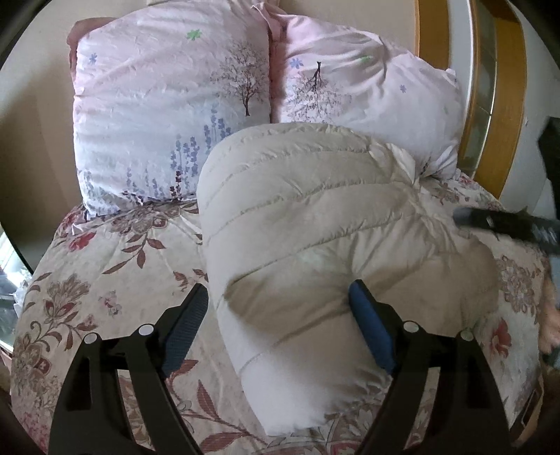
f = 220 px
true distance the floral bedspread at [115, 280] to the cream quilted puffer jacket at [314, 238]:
10.0 inches
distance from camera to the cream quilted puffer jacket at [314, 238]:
5.3 inches
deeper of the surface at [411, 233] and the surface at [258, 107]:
the surface at [258, 107]
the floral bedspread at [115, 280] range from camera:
8.4 inches
